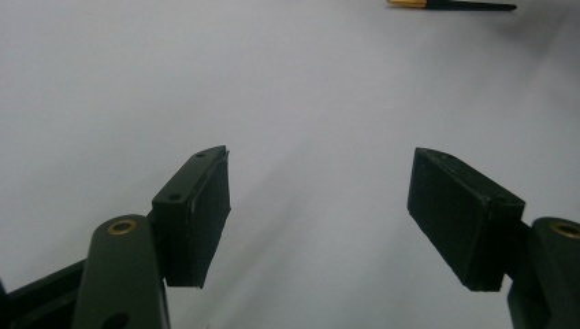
[request] How far is the point at column 71, row 63 beyond the point at column 360, row 246 as seen from the camera? Use mm.
[reply] 29 millimeters
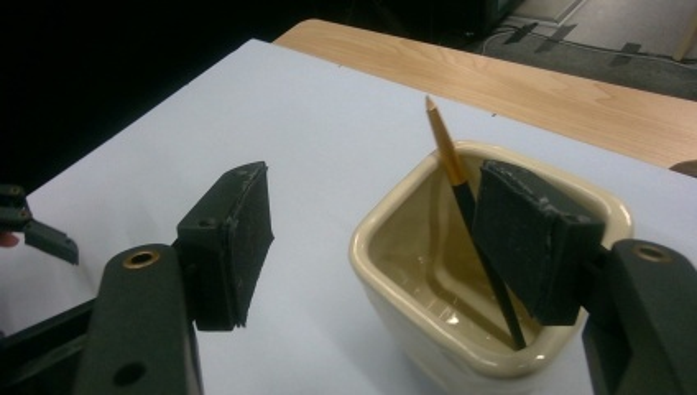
[request] How far is the point at column 635, row 50 beyond the point at column 632, row 102 as seen from the camera? Use mm.
[reply] 1006 millimeters
